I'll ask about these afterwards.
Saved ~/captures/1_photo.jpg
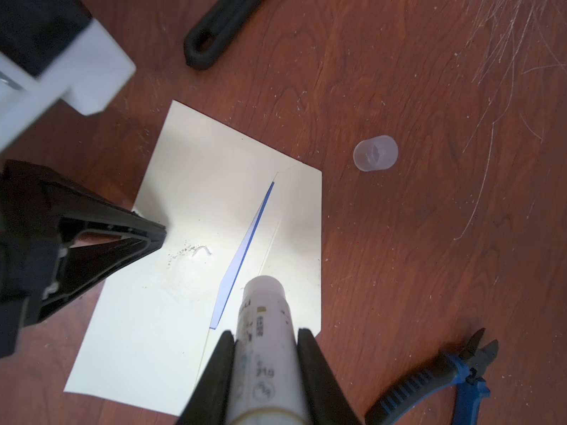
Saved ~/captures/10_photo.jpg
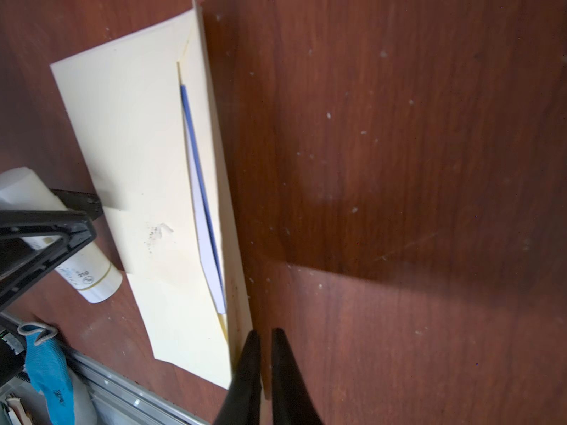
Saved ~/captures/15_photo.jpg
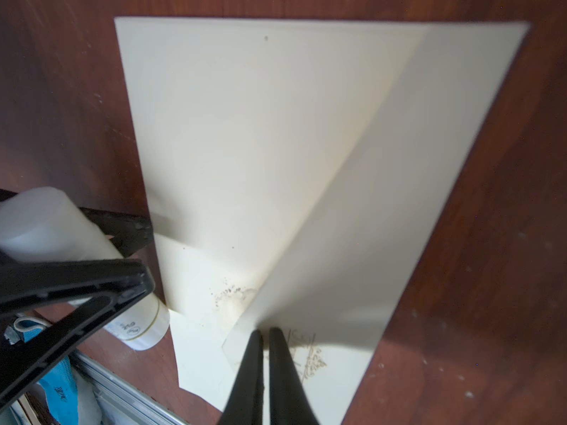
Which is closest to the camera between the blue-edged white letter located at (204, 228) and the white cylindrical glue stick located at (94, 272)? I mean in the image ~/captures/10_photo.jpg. the blue-edged white letter
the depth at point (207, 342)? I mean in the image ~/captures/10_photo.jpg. 6.7 in
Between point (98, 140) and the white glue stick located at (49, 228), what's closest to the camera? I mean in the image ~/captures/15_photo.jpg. the white glue stick located at (49, 228)
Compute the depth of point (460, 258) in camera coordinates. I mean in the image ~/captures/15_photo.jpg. 2.8 in
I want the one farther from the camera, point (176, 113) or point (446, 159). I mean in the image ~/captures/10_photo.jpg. point (176, 113)
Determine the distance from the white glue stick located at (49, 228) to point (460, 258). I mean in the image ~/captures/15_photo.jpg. 4.9 in
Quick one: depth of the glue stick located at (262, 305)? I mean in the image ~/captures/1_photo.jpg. 4.0 in
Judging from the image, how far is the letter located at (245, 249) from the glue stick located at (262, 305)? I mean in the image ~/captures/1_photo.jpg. 3.9 in
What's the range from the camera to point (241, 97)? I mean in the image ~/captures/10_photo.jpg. 3.8 in
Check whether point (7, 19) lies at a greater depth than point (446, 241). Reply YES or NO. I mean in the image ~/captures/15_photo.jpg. YES
